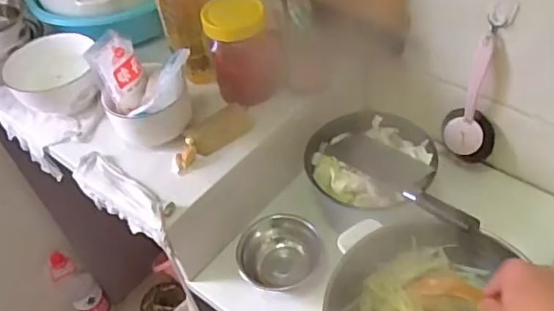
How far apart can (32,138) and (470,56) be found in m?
0.743

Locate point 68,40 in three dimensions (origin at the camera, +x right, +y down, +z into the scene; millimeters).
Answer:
(-348, -193, 945)

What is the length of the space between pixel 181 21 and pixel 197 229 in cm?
32.9

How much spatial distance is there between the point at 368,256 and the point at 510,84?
354 millimetres

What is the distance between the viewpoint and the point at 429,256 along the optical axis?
0.788 meters

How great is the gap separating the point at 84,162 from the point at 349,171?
40.7 centimetres

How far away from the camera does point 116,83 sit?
2.703 ft

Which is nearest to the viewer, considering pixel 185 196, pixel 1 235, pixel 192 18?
pixel 185 196

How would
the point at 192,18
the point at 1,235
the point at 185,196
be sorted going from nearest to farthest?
the point at 185,196 < the point at 192,18 < the point at 1,235

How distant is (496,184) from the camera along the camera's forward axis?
1007mm

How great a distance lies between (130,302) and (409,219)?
1153 mm

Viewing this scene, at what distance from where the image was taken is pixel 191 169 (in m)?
0.833

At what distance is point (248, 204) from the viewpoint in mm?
933

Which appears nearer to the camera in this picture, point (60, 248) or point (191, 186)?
point (191, 186)

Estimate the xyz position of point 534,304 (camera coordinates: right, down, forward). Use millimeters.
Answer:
(231, 133, 482)

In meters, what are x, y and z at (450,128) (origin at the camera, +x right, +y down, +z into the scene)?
(0.297, -0.047, 0.924)

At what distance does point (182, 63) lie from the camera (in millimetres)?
810

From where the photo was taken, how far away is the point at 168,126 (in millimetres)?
836

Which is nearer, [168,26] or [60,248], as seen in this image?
[168,26]

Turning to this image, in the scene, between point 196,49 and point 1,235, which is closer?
point 196,49

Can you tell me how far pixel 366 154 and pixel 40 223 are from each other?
1.010 metres

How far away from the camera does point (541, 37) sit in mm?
738

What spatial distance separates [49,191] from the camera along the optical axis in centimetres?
148.9
